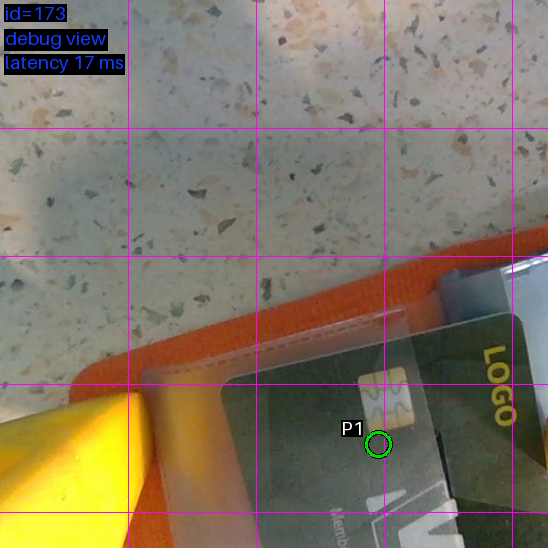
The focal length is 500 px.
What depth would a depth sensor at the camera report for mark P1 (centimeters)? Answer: Approximately 8.6 centimeters.
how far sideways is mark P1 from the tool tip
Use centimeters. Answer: 0.6 centimeters right.
